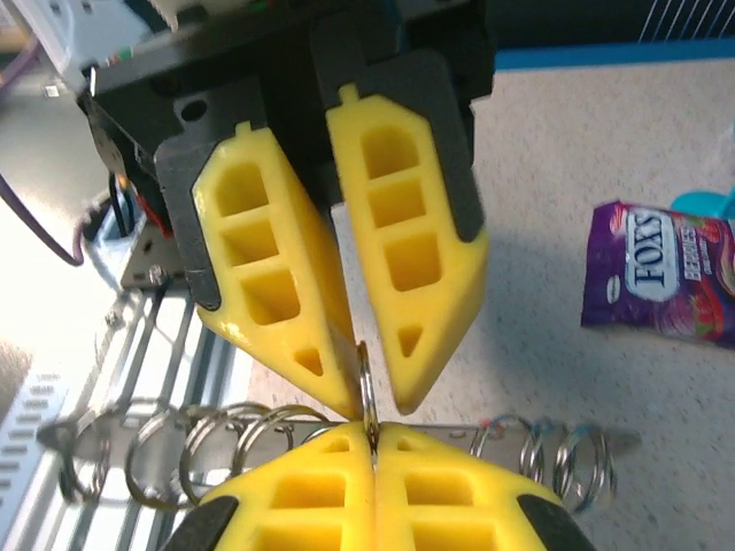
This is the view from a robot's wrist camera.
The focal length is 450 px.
<question>Compared with the spot at pixel (71, 506), is the spot at pixel (541, 313) farther from the camera? (Y/N)</question>
<answer>Y.</answer>
<question>Which is the far one, the spot at pixel (530, 196) or the spot at pixel (504, 475)?</question>
<answer>The spot at pixel (530, 196).</answer>
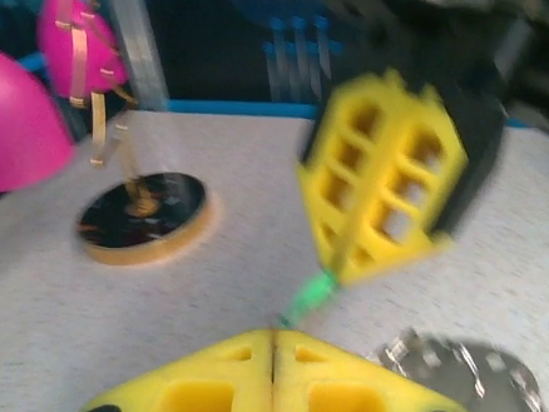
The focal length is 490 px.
<question>Compared with the spot at pixel (277, 64), is the spot at pixel (48, 371) farther from the camera? (Y/N)</question>
<answer>N.</answer>
<question>Which is the far one, the spot at pixel (3, 198) or the spot at pixel (418, 99)?</question>
<answer>The spot at pixel (3, 198).</answer>
